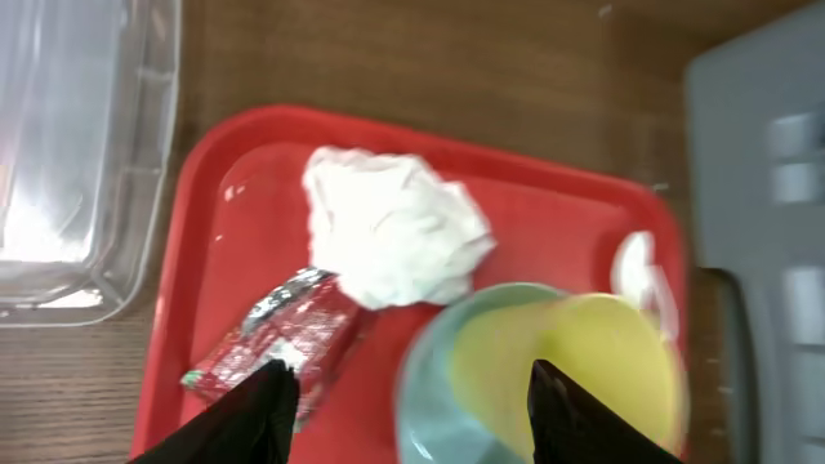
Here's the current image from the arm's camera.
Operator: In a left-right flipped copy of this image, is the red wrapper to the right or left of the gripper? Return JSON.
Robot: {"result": "right"}
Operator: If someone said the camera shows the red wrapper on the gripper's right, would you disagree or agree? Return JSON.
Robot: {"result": "disagree"}
